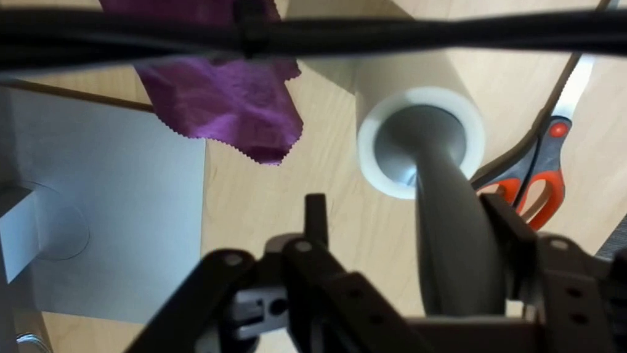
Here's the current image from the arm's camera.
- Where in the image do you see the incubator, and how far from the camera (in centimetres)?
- The camera can't see the incubator from here.
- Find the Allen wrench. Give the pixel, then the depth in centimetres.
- I don't see any Allen wrench in this image.
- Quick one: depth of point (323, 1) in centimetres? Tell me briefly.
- Roughly 29.7 cm from the viewpoint.
